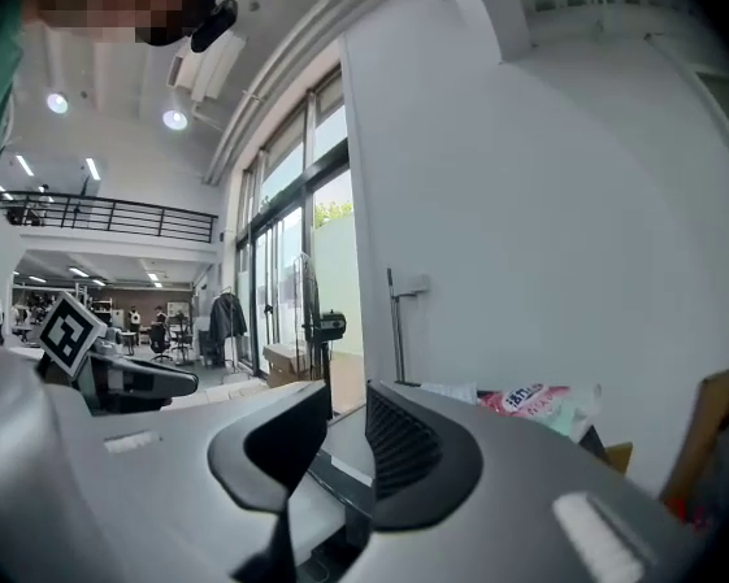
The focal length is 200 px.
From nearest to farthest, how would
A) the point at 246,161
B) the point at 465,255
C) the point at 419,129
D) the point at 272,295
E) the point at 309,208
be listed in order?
1. the point at 465,255
2. the point at 419,129
3. the point at 309,208
4. the point at 272,295
5. the point at 246,161

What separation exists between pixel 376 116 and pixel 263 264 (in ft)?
8.163

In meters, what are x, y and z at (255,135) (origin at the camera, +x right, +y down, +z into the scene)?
(-2.051, -2.996, 2.802)

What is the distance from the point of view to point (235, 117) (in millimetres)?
2404

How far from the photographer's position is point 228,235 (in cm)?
346.5

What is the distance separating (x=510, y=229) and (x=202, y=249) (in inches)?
216.05

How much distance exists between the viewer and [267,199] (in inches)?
101.36

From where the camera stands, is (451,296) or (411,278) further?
(411,278)

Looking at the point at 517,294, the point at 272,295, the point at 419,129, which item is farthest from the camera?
the point at 272,295

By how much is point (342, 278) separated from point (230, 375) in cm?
289.4

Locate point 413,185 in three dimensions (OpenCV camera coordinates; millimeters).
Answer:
(265, -554, 939)

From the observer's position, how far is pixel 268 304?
250.3 centimetres

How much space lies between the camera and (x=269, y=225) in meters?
2.649

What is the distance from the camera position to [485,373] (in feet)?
2.405

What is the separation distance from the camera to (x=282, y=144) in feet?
8.683

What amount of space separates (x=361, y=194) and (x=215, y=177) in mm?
5101

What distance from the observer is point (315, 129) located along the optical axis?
2.073m

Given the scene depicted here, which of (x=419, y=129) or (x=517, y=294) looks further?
(x=419, y=129)

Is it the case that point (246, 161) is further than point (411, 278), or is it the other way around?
point (246, 161)

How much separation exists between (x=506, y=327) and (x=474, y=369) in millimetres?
217

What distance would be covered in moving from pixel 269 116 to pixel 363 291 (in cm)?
371.5

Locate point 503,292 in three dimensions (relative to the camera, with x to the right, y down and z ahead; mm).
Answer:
(556, 9, 706)

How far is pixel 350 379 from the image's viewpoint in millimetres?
1642
